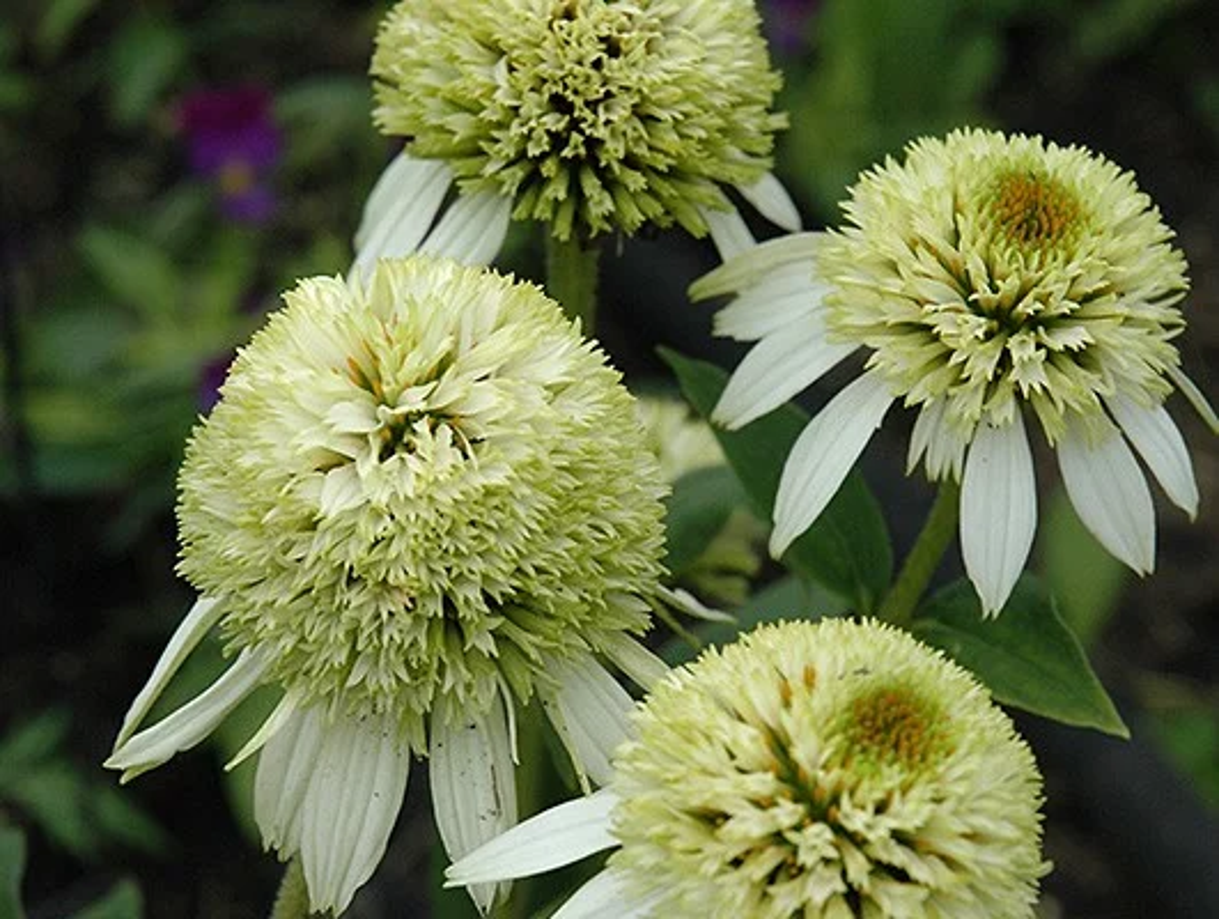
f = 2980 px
<question>Which is closest to the camera between the green leaf seen at (761, 467) and the yellow-green floret seen at (418, 492)?</question>
<answer>yellow-green floret</answer>
<question>Does the white petal seen at (474, 786) stretch wider than 2 cm? True or false?</question>
<answer>false</answer>
<question>Width of the lime green bloom seen at (976, 338) please. Use centimeters. Number only.</question>
<answer>6.8</answer>
<question>How wide do my fingers need to spread to hold the yellow-green floret seen at (418, 492) in centimeters? Number only.</question>
<answer>5.8</answer>
<question>distance camera the lime green bloom seen at (976, 338)
Use centimeters. Number only.</question>
<answer>38.0</answer>
<question>check: width of the drooping white petal seen at (997, 511) < 2 cm? True or false?</question>
<answer>true</answer>
